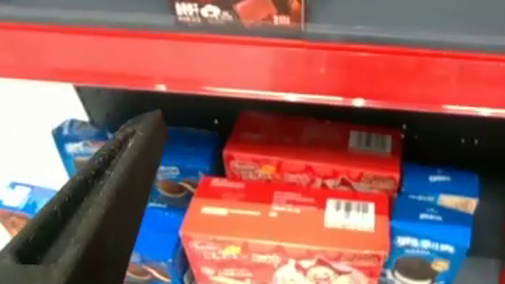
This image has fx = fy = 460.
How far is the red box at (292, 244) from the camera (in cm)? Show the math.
Real span ≈ 22.9 cm
Endpoints: (179, 234), (388, 253)
Span in the image = √((388 - 179)² + (253 - 234)²) = 210 px
Distance = focal length · real span / span in the image = 460 · 22.9 / 210 = 50.2 cm
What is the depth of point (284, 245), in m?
0.504
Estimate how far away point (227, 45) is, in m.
0.300
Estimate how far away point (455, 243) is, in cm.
52.6
